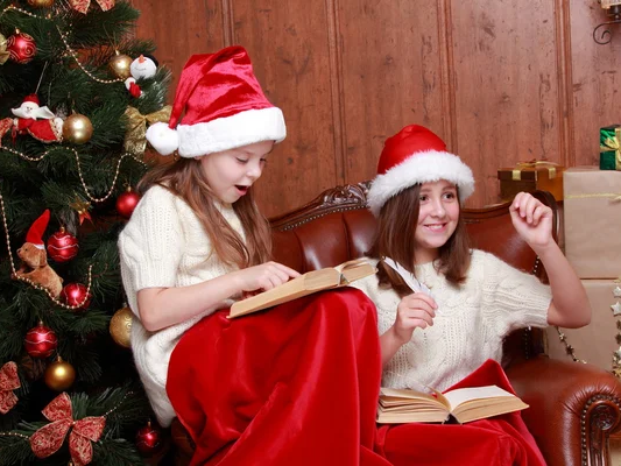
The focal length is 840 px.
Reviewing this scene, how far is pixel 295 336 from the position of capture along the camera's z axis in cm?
163

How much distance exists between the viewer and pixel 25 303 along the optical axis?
2.02m

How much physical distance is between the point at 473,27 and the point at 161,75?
3.93 ft

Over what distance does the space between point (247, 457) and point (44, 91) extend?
110 centimetres

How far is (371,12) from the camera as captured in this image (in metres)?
2.98

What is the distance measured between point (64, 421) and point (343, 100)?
1.55 m

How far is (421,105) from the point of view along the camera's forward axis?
2.99m

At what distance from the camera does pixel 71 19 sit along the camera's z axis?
2.16 m

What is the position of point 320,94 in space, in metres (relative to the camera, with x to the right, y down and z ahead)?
(0.04, -0.50, 3.06)

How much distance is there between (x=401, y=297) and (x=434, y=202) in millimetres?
246

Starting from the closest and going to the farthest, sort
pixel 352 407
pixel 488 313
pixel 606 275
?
pixel 352 407 < pixel 488 313 < pixel 606 275

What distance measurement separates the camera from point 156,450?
2190 millimetres

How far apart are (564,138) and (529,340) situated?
965 millimetres

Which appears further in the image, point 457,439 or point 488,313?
point 488,313

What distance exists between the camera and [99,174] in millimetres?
2111

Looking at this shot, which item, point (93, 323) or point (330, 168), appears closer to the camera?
point (93, 323)

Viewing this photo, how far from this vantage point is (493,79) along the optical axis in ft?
9.58

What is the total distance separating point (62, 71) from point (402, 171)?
2.91ft

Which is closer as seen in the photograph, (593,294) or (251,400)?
(251,400)

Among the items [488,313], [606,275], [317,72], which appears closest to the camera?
[488,313]

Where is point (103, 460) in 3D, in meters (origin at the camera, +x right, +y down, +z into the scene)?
(-0.52, 0.57, 2.09)

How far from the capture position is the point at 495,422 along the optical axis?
5.68ft

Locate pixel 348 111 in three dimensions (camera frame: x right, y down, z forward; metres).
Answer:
(0.14, -0.44, 3.05)
